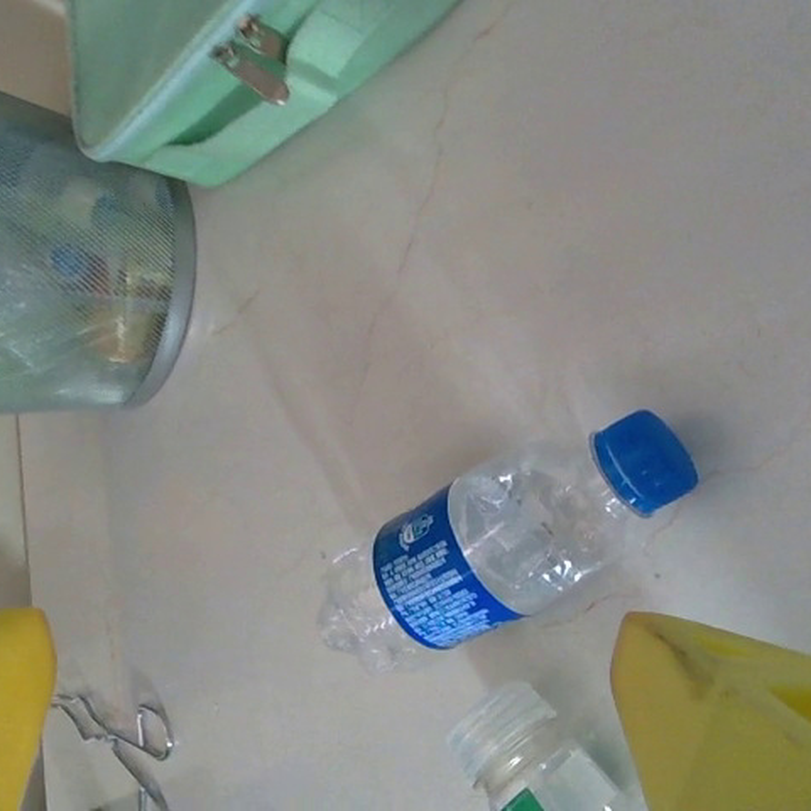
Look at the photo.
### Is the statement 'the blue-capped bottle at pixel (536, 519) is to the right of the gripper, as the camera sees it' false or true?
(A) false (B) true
B

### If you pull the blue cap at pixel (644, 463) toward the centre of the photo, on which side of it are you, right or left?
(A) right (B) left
B

